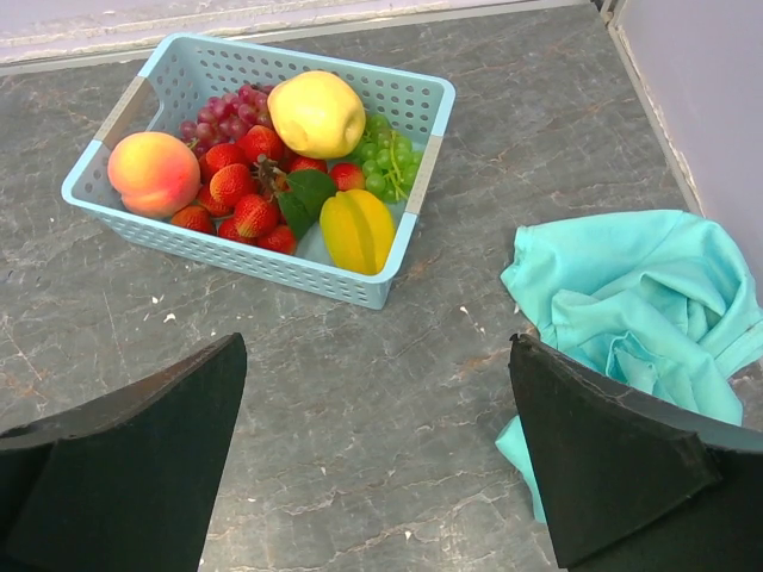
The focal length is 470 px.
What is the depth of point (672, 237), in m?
0.41
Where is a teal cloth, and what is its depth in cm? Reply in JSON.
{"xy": [632, 299], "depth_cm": 35.0}
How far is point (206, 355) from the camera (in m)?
0.12
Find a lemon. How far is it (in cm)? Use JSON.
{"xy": [316, 113], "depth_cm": 39.0}
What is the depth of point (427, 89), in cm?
42.3
